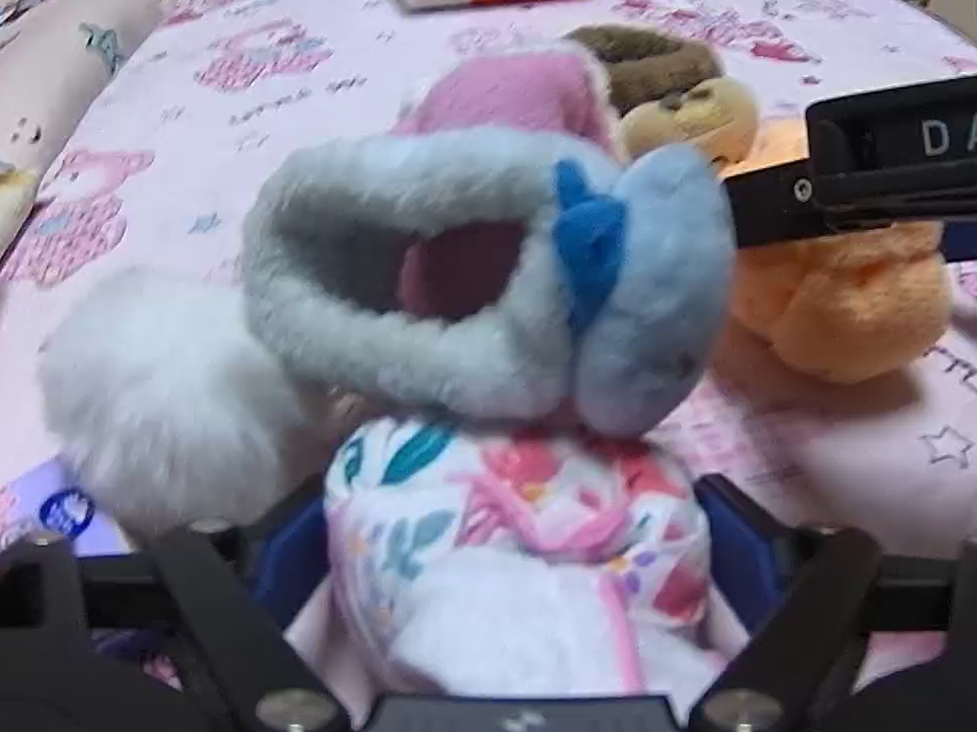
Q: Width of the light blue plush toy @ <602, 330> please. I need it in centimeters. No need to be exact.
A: Roughly 5 centimeters.
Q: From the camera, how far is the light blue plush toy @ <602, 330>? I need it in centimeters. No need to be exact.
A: The light blue plush toy @ <602, 330> sits about 11 centimeters away.
